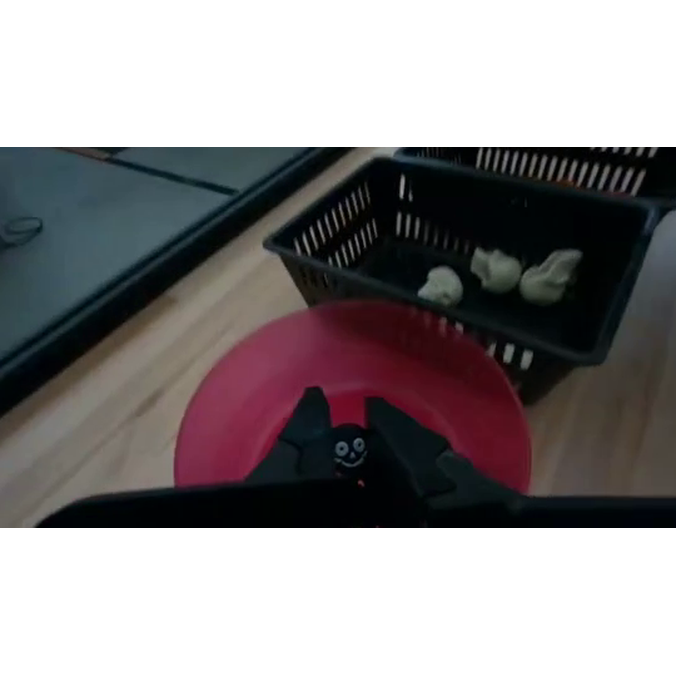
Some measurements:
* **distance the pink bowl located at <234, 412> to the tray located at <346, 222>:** 13.6 centimetres.
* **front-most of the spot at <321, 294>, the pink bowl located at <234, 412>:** The pink bowl located at <234, 412>.
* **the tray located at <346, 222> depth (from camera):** 24.3 centimetres.
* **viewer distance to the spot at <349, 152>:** 39.3 centimetres.
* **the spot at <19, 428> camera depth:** 19.7 centimetres.
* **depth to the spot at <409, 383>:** 18.0 centimetres.
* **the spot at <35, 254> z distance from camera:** 191.5 centimetres.
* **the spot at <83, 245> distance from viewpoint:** 191.9 centimetres.
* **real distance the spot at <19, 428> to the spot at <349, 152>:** 34.2 centimetres.
